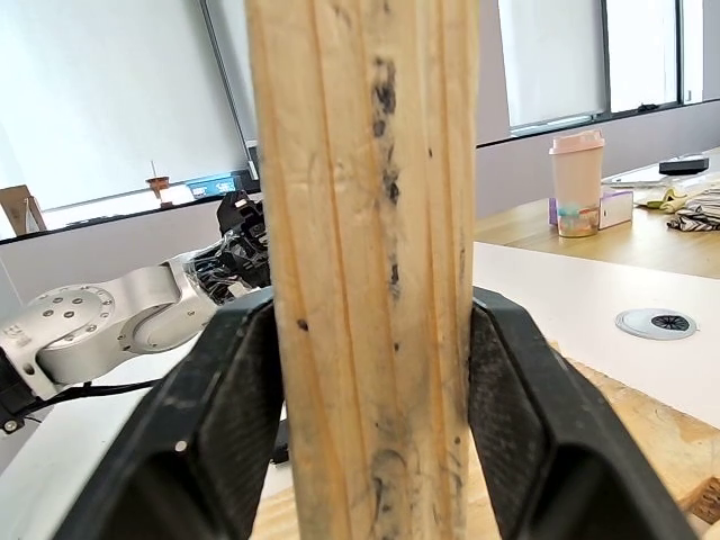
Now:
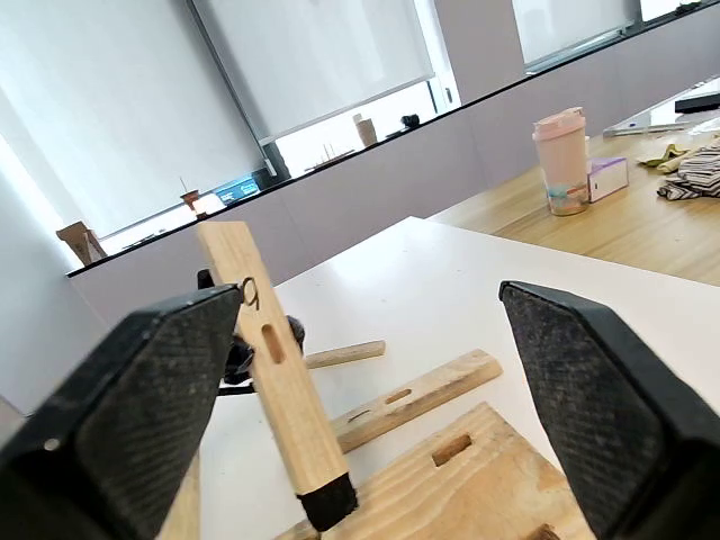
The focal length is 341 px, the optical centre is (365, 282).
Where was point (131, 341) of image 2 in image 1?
on the gripper
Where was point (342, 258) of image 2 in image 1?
hidden
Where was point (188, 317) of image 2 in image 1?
on the gripper
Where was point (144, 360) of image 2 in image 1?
on the gripper
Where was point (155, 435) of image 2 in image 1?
on the gripper
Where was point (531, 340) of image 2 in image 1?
on the gripper
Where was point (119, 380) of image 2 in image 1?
on the gripper
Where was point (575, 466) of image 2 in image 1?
on the gripper
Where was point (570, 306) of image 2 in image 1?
on the gripper
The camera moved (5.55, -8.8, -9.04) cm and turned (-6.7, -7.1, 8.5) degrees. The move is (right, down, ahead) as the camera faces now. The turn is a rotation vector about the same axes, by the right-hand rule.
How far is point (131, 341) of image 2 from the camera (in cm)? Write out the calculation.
Same point in image 1: it moves with the camera, so can't triangulate
Depth by eye ≈ 6.2 cm
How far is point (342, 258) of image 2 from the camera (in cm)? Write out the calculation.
Same point in image 1: hidden, so can't triangulate
Depth by eye ≈ 93.7 cm
